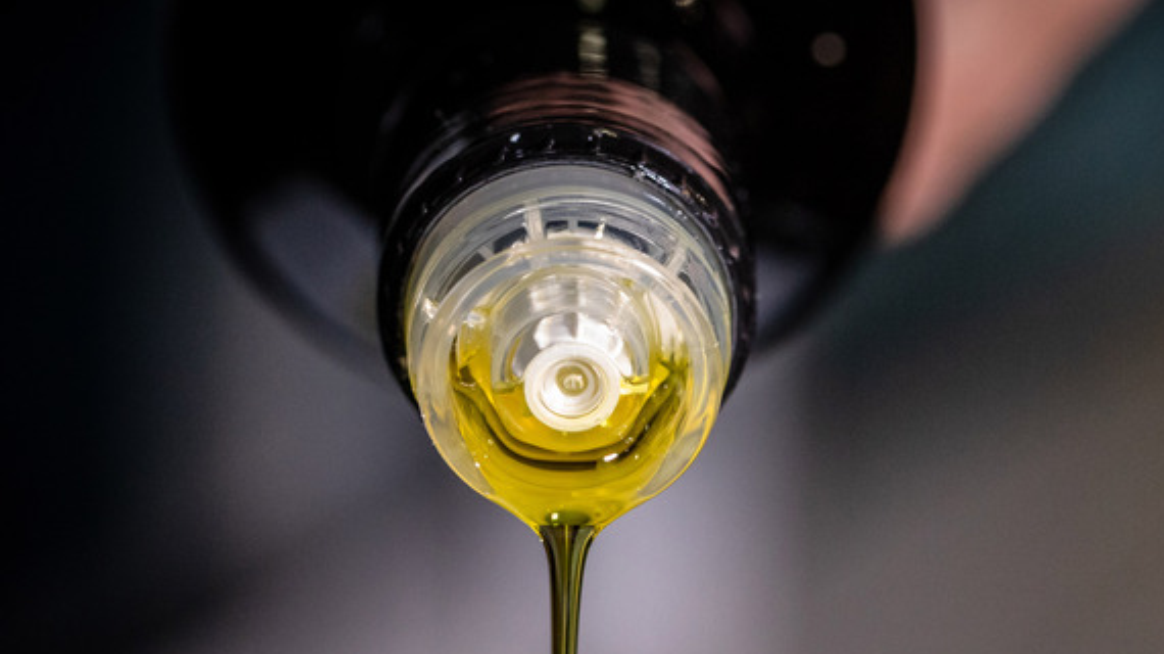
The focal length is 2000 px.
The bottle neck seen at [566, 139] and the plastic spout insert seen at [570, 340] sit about 19 mm from each other.
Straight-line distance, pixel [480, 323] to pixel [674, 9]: 53 mm.
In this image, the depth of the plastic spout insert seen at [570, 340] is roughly 160 mm.
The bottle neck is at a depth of 168 mm.
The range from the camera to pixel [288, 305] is 227 mm.
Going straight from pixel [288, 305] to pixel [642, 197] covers 80 mm.
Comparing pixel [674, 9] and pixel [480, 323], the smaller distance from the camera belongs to pixel [480, 323].
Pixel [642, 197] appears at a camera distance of 162 mm.
